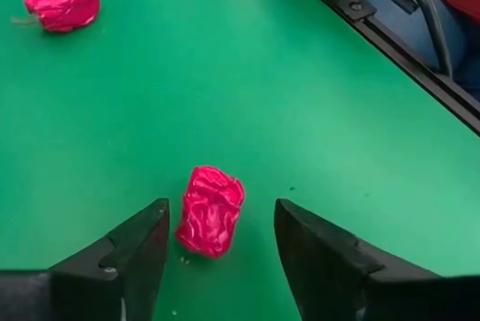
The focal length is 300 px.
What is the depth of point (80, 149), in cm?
13.3
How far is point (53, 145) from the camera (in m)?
0.132
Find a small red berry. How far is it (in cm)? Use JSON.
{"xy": [210, 211], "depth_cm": 10.5}
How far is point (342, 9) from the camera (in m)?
0.200
